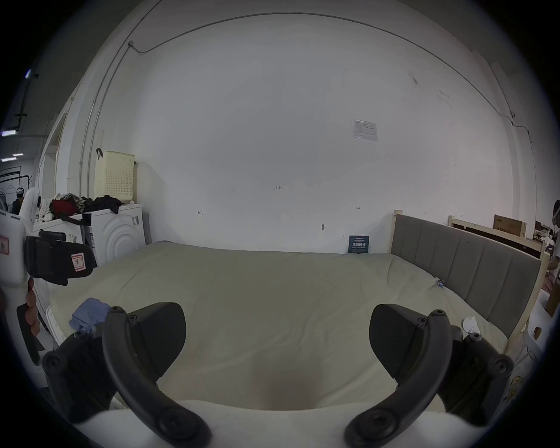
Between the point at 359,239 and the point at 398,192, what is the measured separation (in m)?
0.530

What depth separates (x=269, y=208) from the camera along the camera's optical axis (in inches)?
47.49

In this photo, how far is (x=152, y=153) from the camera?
1.175 meters

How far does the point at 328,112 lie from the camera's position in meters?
1.055

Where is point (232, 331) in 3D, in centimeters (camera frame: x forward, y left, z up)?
(42.3, 14.3, -32.4)

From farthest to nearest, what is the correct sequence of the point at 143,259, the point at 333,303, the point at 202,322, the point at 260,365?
the point at 143,259
the point at 333,303
the point at 202,322
the point at 260,365

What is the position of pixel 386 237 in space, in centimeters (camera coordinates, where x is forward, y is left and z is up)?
(119.2, -88.7, -11.2)

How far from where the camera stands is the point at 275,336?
41.6cm

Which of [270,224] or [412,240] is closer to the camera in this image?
[412,240]

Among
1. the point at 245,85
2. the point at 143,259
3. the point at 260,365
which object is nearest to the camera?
the point at 260,365

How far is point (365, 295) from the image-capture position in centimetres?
59.9

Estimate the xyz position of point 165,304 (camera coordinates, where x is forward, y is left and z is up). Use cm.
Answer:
(6.8, 6.1, -4.3)

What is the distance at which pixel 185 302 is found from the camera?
1.704ft

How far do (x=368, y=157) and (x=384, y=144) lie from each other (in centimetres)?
20.8

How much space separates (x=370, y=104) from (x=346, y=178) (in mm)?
717

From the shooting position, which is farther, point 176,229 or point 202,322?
point 176,229

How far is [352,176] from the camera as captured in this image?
113.1 centimetres

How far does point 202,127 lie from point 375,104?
1464 millimetres

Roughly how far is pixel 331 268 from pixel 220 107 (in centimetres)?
145.4

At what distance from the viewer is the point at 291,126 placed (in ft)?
3.590

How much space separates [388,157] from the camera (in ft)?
3.549

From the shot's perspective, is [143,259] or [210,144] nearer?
[143,259]

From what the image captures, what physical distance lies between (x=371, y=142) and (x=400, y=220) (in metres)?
0.644
